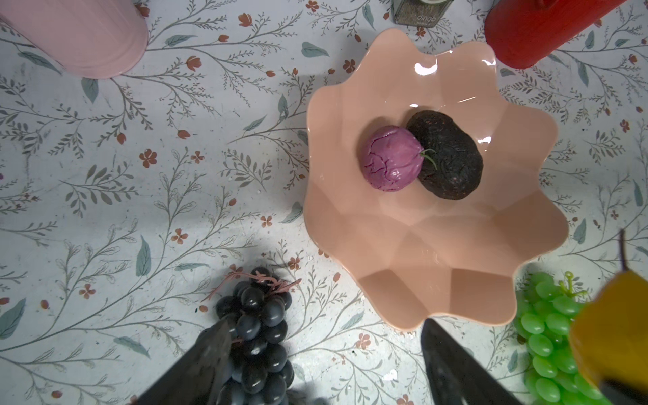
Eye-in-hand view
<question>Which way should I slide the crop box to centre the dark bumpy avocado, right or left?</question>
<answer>Right</answer>
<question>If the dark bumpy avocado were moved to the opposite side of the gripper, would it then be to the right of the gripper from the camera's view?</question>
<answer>No</answer>
